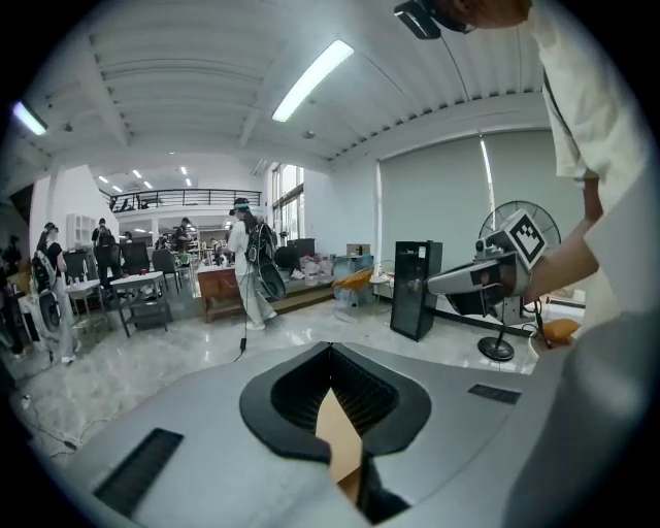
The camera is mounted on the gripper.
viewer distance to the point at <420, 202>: 2.23 m
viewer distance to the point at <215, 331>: 1.74 m
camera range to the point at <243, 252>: 1.63 m
